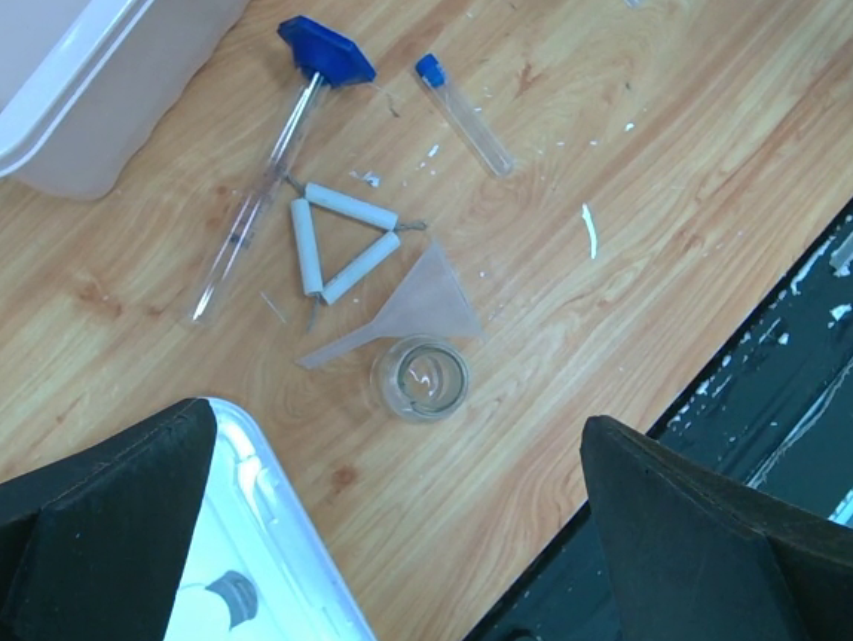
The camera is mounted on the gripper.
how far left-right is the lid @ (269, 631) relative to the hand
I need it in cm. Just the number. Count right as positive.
-7.0
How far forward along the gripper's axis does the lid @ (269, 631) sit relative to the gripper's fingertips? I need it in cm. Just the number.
2.0
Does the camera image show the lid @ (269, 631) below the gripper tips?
yes
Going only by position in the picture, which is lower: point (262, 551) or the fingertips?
point (262, 551)
